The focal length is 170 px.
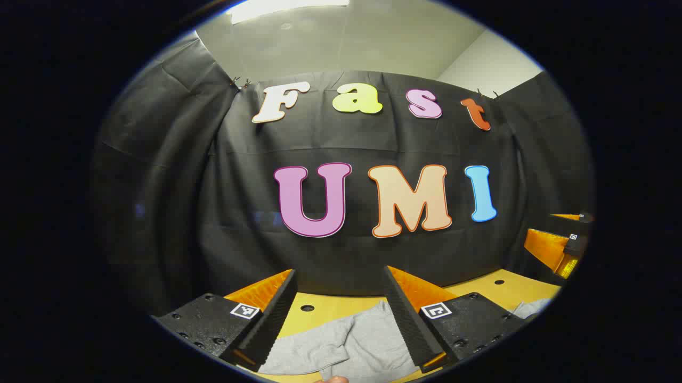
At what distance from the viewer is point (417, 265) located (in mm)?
575

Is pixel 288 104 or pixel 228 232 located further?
pixel 288 104

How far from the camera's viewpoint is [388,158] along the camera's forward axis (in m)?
0.644

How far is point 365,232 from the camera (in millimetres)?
608

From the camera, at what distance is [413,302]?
76 millimetres

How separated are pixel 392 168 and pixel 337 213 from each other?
0.939ft

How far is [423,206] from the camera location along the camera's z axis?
1.987ft

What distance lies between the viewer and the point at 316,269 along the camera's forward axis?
61.3 centimetres

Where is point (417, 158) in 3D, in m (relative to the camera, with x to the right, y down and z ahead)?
(0.317, -0.167, 0.638)

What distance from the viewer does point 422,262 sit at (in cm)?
57.5

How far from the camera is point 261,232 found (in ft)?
2.088

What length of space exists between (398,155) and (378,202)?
0.238 metres

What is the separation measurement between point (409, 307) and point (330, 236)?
0.558 meters

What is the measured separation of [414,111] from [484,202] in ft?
1.924

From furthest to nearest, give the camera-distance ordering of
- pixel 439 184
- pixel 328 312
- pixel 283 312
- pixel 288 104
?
pixel 288 104, pixel 439 184, pixel 328 312, pixel 283 312

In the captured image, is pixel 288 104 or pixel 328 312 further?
pixel 288 104

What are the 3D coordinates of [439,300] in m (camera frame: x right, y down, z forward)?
(0.061, 0.075, 0.072)

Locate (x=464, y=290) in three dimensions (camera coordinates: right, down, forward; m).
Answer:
(0.509, 0.452, 0.452)

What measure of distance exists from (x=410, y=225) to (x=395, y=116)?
0.541 m

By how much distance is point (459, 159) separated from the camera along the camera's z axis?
0.624 metres

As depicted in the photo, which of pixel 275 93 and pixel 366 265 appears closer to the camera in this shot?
pixel 366 265

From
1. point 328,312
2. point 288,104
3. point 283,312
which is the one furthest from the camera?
point 288,104

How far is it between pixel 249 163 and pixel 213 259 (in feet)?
1.752
